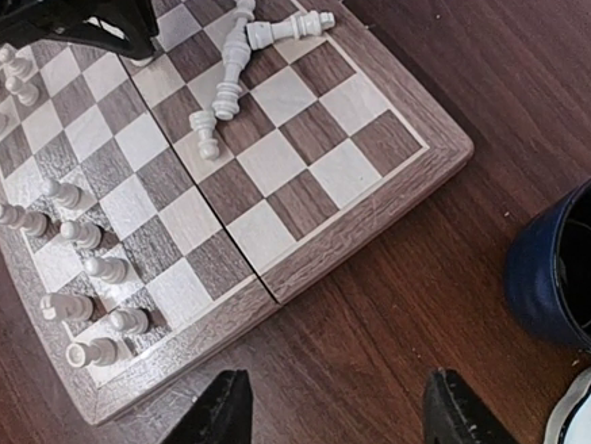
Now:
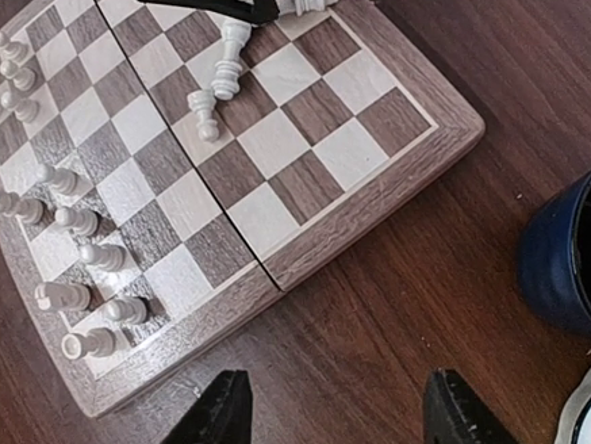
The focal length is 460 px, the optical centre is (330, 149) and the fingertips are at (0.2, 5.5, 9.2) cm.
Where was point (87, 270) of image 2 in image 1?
[90, 281]
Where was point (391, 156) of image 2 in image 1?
[384, 175]
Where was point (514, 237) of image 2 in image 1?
[501, 253]
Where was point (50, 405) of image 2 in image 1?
[51, 413]
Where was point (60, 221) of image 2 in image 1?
[65, 234]
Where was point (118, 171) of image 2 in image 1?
[121, 187]
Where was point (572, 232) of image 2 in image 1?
[555, 248]
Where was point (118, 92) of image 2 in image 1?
[121, 110]
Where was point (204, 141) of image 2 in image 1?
[205, 159]
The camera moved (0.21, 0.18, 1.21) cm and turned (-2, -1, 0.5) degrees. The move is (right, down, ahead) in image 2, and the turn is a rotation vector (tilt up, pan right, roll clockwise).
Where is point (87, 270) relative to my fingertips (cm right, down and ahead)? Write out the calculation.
Match in image 1: (90, 281)
Lens distortion: large, but it has little effect on this depth
Without the rotation = (90, 281) rotated by (2, 1, -0.5) degrees = (103, 265)
Shift in x = 103 − 87 = 16 px
Pixels from centre = 103 − 330 = -227 px
Depth = (focal length × move right − pixels from centre × move ahead) ÷ shift = (460 × 0.21 − (-227) × 1.21) ÷ 16 = (96.6 − (-274.67)) ÷ 16 = 371.27 ÷ 16 = 23.2 cm
Right of the camera ≈ -14.0 cm
Down from the camera ≈ 6.9 cm
Offset = (right, down, depth) − fingertips = (-14.0, 6.9, 23.2) − (0.2, 5.5, 9.2) = (-14.2, 1.4, 14.0) cm
Between the fingers? no
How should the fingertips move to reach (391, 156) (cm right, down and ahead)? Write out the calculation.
Match in image 1: (384, 175)
Lens distortion: small
Without the rotation = (384, 175) rotated by (2, 1, -0.5) degrees = (392, 158)
Shift in y = 158 − 156 = 2 px, too small to triangulate
Depth ≈ 24.4 cm
Right of the camera = (x − centre x) × depth ÷ focal length = (391 − 330) × 24.4 ÷ 460 = 3.2 cm
Down from the camera = (y − centre y) × depth ÷ focal length = (156 − 149) × 24.4 ÷ 460 = 0.4 cm
Offset = (right, down, depth) − fingertips = (3.2, 0.4, 24.4) − (0.2, 5.5, 9.2) = (3.0, -5.1, 15.2) cm
Between the fingers? no
